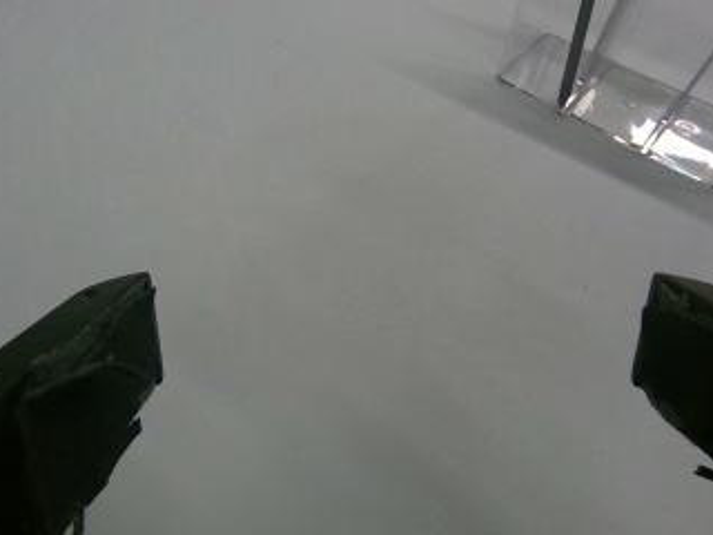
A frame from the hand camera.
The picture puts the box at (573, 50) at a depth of 231mm.
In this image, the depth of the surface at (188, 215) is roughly 213mm.
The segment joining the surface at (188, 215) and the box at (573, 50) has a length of 196mm.
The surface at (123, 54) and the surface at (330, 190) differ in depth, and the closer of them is the surface at (330, 190).
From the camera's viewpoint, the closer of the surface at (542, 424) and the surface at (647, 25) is the surface at (542, 424).
